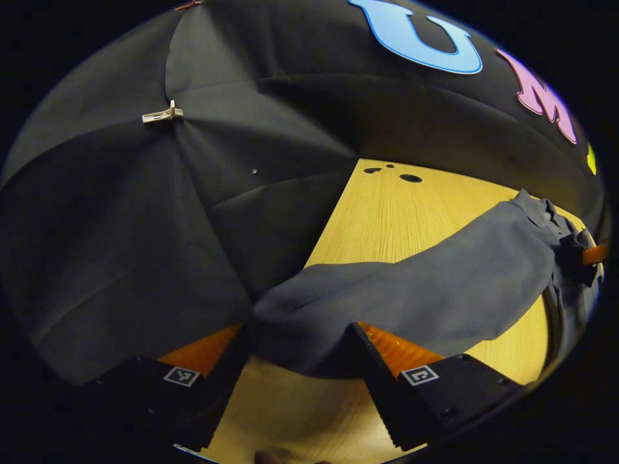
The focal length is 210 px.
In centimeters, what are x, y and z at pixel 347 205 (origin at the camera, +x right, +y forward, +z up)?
(6.5, 35.1, 5.3)

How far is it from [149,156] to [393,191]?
512mm

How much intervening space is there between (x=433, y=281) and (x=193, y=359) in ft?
0.665

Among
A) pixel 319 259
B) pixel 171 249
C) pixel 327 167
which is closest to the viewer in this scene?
pixel 319 259

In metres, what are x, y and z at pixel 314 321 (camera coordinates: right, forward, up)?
(0.004, 0.139, -0.074)

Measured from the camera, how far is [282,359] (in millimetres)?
135

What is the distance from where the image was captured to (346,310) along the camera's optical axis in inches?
5.81

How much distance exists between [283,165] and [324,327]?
0.477 metres

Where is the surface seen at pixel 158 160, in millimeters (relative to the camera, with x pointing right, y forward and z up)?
(-321, 333, 180)

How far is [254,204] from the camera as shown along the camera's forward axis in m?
0.518

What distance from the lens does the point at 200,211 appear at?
17.37 inches

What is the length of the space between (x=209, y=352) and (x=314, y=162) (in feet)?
1.772

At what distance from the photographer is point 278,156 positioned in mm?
500

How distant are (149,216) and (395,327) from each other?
468 millimetres

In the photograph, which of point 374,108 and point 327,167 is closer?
point 374,108

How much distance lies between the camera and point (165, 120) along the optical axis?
1.002 ft

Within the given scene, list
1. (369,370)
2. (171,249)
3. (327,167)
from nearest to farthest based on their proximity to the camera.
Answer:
(369,370) → (171,249) → (327,167)

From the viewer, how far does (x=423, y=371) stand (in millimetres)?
62

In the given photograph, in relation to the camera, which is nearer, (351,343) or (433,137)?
(351,343)

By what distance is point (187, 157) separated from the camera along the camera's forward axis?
1.286 feet

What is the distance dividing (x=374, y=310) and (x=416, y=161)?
53.1 cm

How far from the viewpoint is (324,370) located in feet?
0.396
